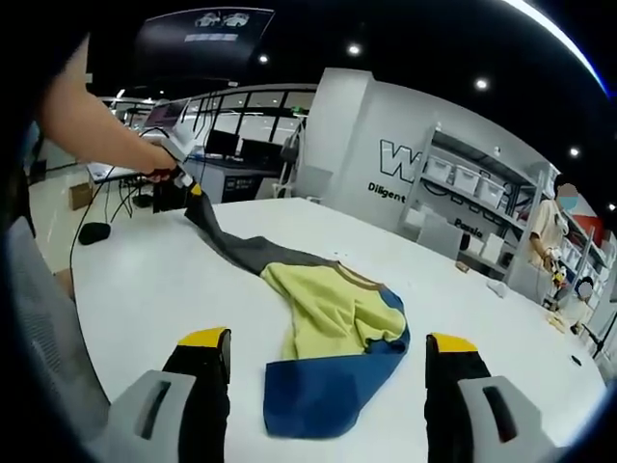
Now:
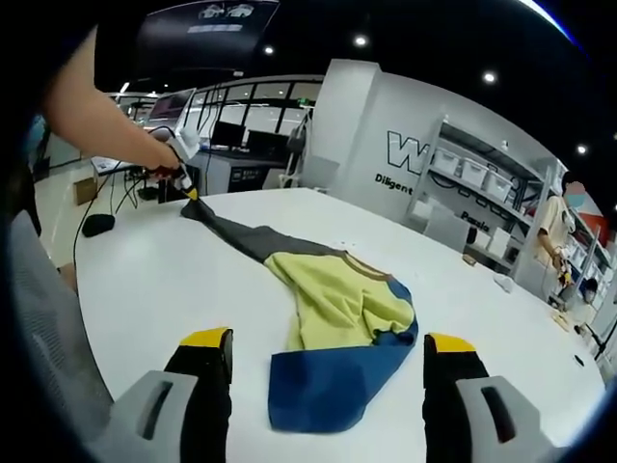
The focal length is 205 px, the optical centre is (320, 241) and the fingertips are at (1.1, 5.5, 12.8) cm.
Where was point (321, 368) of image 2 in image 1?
[315, 377]
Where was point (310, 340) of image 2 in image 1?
[304, 350]
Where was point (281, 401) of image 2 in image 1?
[276, 408]
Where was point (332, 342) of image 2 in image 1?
[325, 352]
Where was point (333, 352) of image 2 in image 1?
[326, 361]
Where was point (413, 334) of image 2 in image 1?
[404, 342]
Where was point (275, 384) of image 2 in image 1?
[270, 391]
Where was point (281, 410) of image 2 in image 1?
[277, 416]
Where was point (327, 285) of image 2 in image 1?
[320, 296]
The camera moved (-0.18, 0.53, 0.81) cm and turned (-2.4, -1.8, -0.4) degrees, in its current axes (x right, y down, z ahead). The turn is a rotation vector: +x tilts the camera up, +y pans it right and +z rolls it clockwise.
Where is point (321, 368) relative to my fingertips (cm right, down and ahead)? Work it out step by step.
Match in image 1: (315, 377)
Lens distortion: too large to triangulate
Depth by eye ≈ 17.4 cm
Right of the camera ≈ 0.1 cm
Down from the camera ≈ 12.6 cm
From the fingertips = (right, down, depth) - fingertips = (0.1, 12.6, 17.4) - (1.1, 5.5, 12.8) = (-1.0, 7.1, 4.6) cm
Would the fingertips close on that exact spot? no
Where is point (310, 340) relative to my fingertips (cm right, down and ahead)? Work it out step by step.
Match in image 1: (304, 350)
Lens distortion: small
Corrected for the turn = (304, 350) rotated by (2.4, 1.8, 0.4) degrees = (310, 339)
Disparity in y = 339 - 340 = -1 px, too small to triangulate
Depth by eye ≈ 20.9 cm
Right of the camera ≈ -1.1 cm
Down from the camera ≈ 11.1 cm
From the fingertips = (right, down, depth) - fingertips = (-1.1, 11.1, 20.9) - (1.1, 5.5, 12.8) = (-2.2, 5.6, 8.1) cm
Would the fingertips close on that exact spot? no
